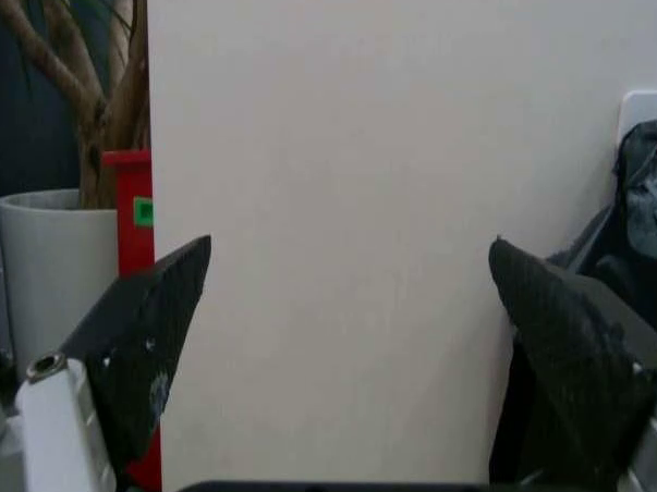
- the spot at (413, 176)/the spot at (26, 188) closer to camera: the spot at (413, 176)
- the spot at (426, 72) z distance from camera: 17 in
- the spot at (342, 312) depth (from camera): 19 in
- lens-to-spot at (274, 53) distance: 18 in
- depth at the spot at (439, 443): 19 in
- the spot at (473, 192) z distance from camera: 17 in
- distance the spot at (342, 312) to the spot at (413, 176): 6 in
